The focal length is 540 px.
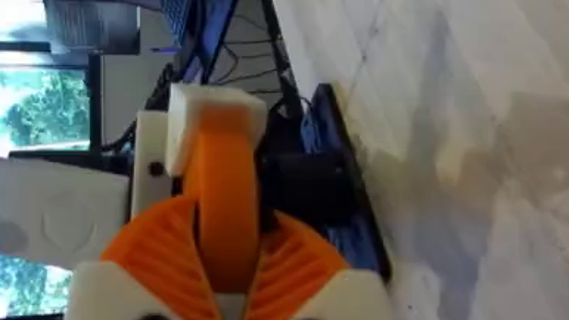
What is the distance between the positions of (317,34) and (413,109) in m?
0.195

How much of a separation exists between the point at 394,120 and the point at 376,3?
0.314 feet

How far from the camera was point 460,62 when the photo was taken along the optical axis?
0.334 meters

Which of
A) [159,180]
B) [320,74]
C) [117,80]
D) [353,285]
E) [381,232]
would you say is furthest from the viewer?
[117,80]

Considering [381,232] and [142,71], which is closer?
[381,232]

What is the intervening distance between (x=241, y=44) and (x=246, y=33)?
0.189 feet

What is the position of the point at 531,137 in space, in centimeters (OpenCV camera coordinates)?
(12.1, -1.1, 28.2)

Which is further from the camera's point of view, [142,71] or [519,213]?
[142,71]

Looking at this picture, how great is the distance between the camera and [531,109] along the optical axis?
0.926 feet

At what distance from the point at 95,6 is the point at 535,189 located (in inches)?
80.25

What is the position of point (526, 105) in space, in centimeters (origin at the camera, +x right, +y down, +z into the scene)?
(11.9, -2.7, 28.4)

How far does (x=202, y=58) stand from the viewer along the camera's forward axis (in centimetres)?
119.2

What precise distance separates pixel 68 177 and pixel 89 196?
0.016 metres

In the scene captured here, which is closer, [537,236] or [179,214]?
[179,214]

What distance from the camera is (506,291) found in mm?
297

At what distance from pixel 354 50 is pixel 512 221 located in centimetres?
22.2

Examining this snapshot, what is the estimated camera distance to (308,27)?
0.569 meters

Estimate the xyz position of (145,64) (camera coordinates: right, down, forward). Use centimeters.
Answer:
(-67.0, -46.1, 255.0)

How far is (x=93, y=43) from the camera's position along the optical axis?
7.213 feet

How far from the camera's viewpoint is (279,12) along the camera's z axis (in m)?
0.670

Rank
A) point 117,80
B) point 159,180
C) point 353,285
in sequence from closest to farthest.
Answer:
point 353,285 < point 159,180 < point 117,80

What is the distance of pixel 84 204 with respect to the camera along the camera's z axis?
277 millimetres

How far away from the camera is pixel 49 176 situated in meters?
0.283
